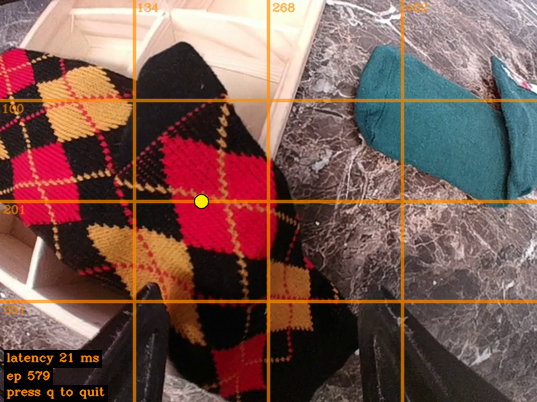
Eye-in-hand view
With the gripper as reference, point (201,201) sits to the left.
